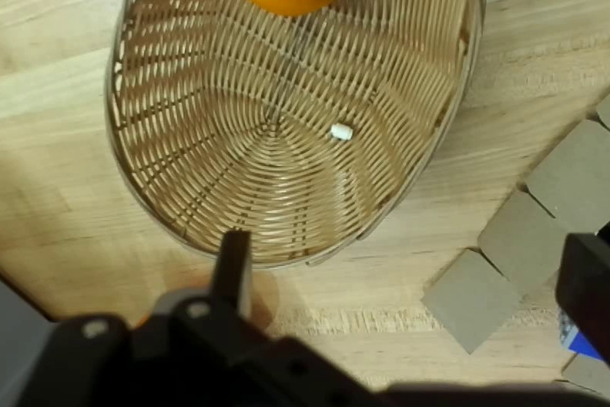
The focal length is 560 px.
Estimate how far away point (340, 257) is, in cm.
38.0
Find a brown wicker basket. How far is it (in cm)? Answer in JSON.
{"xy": [235, 79], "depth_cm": 32.2}
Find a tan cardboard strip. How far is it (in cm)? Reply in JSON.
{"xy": [471, 299], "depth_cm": 34.5}
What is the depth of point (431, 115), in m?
0.260
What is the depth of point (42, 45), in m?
0.350
